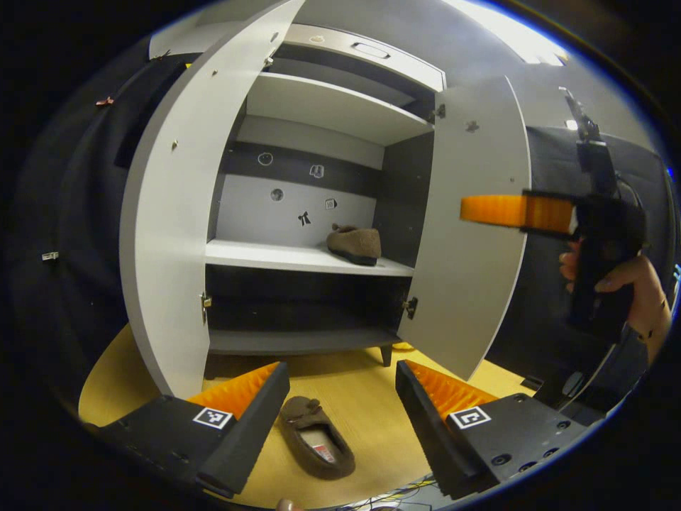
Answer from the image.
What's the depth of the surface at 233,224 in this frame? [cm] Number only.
60.8
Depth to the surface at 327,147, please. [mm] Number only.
659
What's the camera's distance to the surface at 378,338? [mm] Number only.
520
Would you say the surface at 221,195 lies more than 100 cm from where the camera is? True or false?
false
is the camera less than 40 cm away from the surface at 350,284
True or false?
false
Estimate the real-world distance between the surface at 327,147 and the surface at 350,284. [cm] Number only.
52.8
